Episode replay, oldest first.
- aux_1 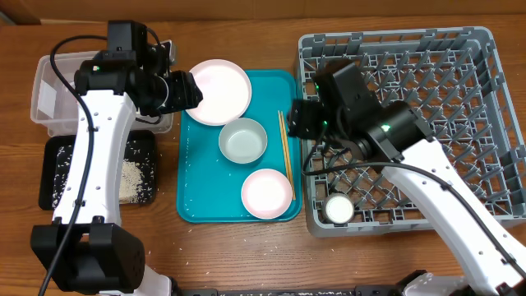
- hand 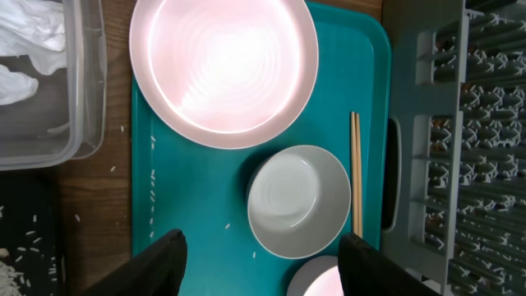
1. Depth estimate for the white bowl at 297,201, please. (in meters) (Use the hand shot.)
approximately 0.323 m
